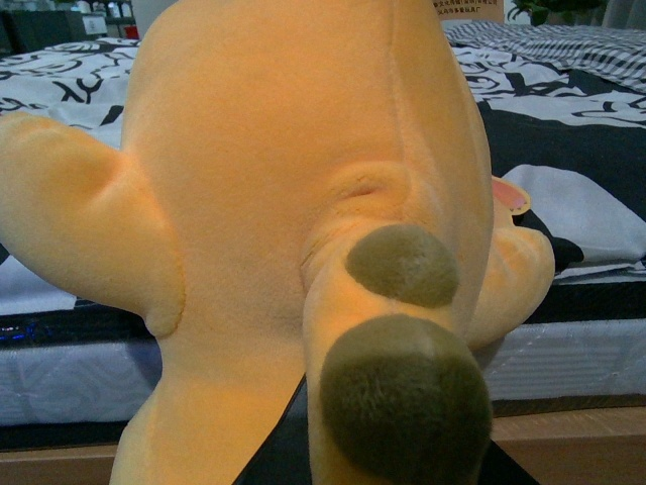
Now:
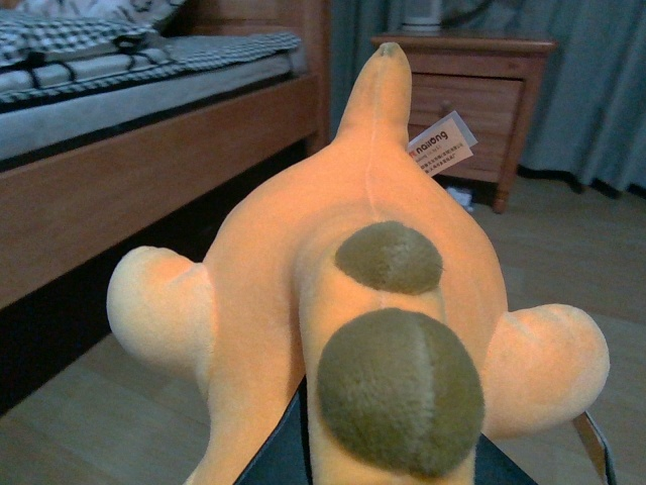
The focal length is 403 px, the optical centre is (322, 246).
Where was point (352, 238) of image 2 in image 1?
moved
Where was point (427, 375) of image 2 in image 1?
on the gripper
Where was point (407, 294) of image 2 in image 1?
moved
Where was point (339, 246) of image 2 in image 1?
moved
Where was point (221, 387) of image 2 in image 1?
moved
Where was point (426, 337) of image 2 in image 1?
on the gripper
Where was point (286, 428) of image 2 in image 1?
on the gripper
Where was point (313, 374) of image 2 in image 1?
on the gripper
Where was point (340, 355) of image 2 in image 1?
on the gripper
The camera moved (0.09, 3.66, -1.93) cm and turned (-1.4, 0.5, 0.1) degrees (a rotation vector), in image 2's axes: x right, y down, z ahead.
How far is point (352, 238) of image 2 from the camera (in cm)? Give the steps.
In image 1: it moved, so can't triangulate
Estimated depth ≈ 7.4 cm
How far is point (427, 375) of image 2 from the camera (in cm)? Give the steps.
In image 1: it moves with the camera, so can't triangulate
Estimated depth ≈ 5.3 cm
